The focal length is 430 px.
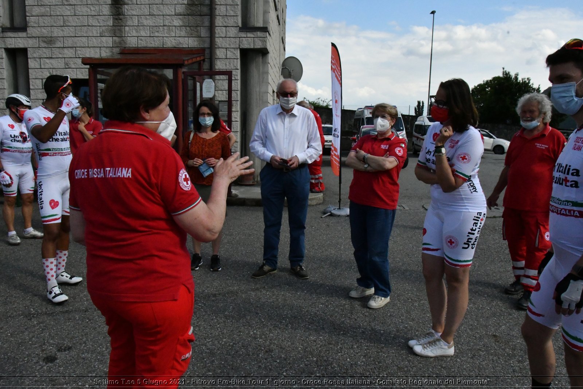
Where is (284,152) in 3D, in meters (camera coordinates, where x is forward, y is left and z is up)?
(4.59, 0.08, 0.45)

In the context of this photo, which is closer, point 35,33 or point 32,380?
point 32,380

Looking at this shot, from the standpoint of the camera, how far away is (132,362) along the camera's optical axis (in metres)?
1.80

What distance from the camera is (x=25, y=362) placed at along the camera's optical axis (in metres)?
2.85

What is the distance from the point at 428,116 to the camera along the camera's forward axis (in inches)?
1068

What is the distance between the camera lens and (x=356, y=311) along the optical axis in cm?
373

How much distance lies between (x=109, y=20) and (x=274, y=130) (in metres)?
7.36

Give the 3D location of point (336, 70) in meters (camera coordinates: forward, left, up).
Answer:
(7.69, -0.81, 2.23)

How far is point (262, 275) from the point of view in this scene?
4.54 meters

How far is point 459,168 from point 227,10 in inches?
333

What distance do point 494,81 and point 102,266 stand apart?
5421cm

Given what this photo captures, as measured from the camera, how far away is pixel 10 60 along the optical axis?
1005cm

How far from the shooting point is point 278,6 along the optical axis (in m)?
14.0

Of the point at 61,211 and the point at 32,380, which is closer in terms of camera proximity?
the point at 32,380

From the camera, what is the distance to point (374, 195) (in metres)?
3.72

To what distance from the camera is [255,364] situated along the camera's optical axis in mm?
2865

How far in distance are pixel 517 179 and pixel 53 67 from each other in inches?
396

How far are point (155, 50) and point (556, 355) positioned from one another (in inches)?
375

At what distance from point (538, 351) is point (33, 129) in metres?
4.26

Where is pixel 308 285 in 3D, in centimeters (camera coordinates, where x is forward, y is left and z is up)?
(434, -17, -93)

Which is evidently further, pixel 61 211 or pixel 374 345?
pixel 61 211

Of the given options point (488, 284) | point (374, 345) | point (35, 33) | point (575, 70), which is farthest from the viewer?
point (35, 33)

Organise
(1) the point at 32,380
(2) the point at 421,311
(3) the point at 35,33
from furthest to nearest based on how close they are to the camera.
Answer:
(3) the point at 35,33
(2) the point at 421,311
(1) the point at 32,380
